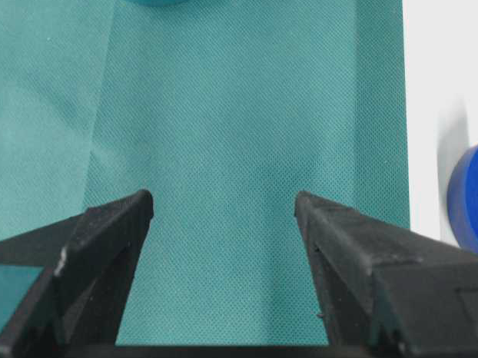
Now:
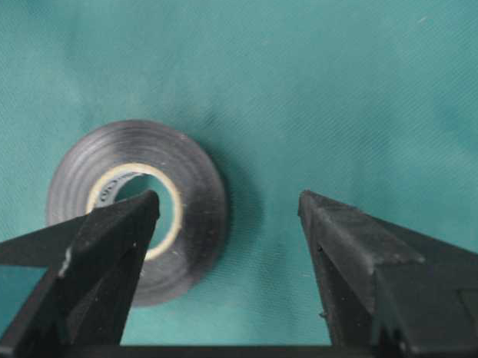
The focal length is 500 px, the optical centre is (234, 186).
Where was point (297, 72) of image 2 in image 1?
out of view
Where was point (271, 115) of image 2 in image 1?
out of view
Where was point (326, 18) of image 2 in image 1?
out of view
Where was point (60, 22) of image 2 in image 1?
out of view
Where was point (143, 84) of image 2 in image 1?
out of view
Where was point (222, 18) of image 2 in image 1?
out of view
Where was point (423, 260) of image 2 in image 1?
on the gripper
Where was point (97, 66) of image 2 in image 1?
out of view
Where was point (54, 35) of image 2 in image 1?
out of view
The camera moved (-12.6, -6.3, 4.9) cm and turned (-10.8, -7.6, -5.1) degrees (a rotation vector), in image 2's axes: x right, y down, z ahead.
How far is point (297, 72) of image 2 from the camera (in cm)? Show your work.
Same point in image 1: out of view, so can't triangulate
Estimated depth ≈ 20.1 cm
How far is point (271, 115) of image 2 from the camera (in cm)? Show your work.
Same point in image 1: out of view, so can't triangulate
Estimated depth ≈ 20.0 cm
